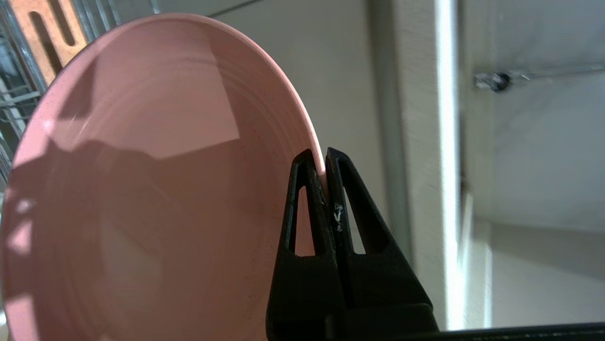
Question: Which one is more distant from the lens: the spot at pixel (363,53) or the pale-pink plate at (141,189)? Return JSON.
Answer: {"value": "spot at pixel (363,53)"}

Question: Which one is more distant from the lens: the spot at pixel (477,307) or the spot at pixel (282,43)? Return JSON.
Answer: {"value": "spot at pixel (477,307)"}

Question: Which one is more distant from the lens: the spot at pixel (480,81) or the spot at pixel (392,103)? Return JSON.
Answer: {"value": "spot at pixel (480,81)"}

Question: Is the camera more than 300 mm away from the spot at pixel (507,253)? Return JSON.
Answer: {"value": true}

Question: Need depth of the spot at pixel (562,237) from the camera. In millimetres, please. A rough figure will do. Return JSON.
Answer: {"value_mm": 791}

